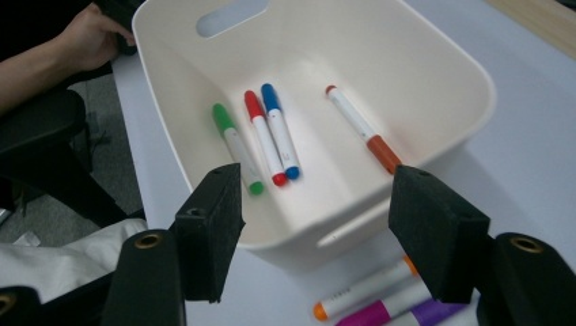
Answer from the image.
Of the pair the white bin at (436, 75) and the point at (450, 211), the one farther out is the white bin at (436, 75).
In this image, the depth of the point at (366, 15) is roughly 25.3 centimeters.
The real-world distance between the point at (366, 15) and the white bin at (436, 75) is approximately 8.9 centimeters.
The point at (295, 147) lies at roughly 33.1 centimeters from the camera.
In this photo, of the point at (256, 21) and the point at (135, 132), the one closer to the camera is the point at (256, 21).
